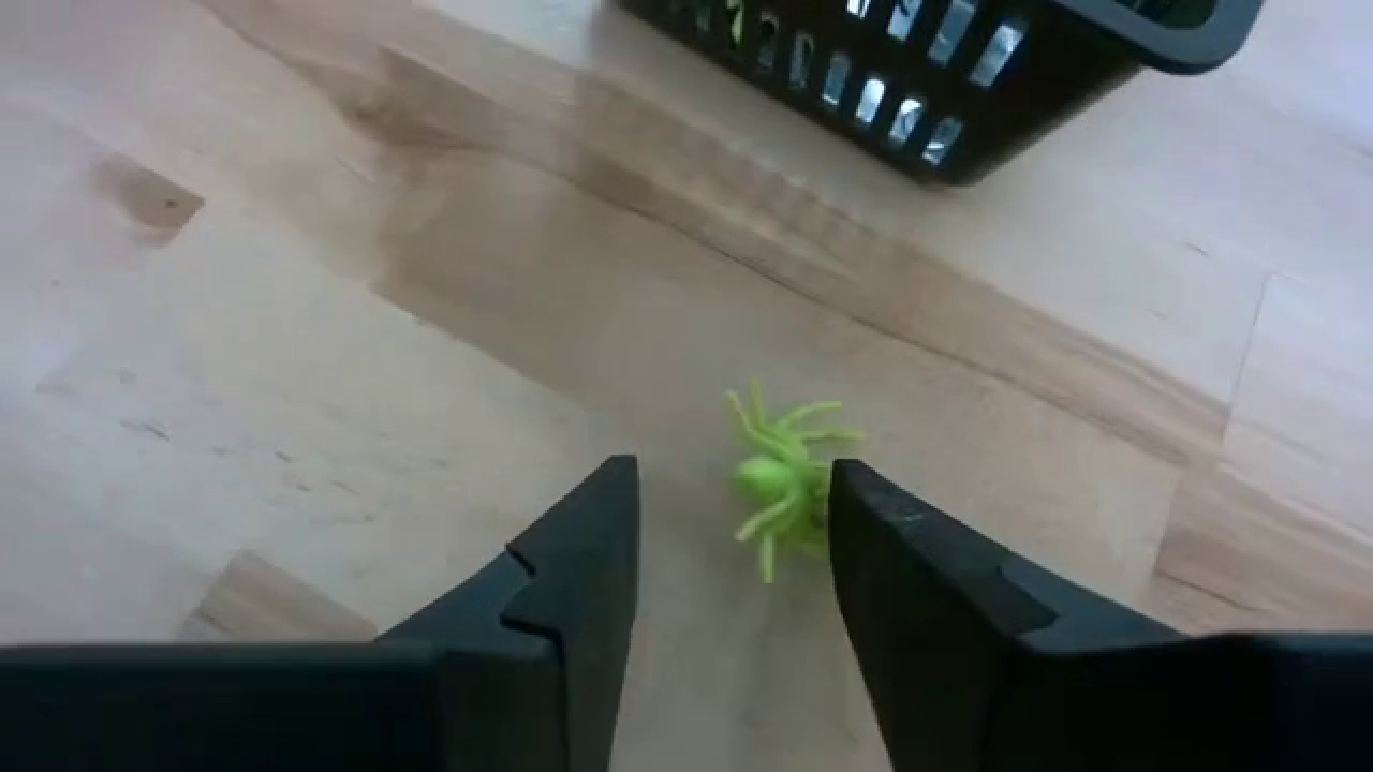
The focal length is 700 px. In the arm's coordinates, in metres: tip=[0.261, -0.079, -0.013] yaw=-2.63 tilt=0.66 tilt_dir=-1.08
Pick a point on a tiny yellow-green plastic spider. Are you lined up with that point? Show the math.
Tiny yellow-green plastic spider: pixel (781, 481)
Where the gripper would land if lowered vertically: (749, 501)
Offset right in the picture ~ 0.005 m
Offset up in the picture ~ 0.003 m
Picture right, in the arm's axes = (cos(yaw), sin(yaw)) = (cos(-2.63), sin(-2.63)) = (-0.872, -0.490)
Picture up, in the arm's axes = (-sin(yaw), cos(yaw)) = (0.490, -0.872)
Move = offset right * picture right + offset up * picture up = 0.005 * (-0.872, -0.490) + 0.003 * (0.490, -0.872) = (-0.003, -0.005) m
Target = tip + move = (0.261, -0.079) + (-0.003, -0.005) = (0.258, -0.084) m
Length of the move = sqrt((-0.003)**2 + (-0.005)**2) = 0.006 m
Lined up (within 0.02 m)? 0.006 < 0.02, so yes
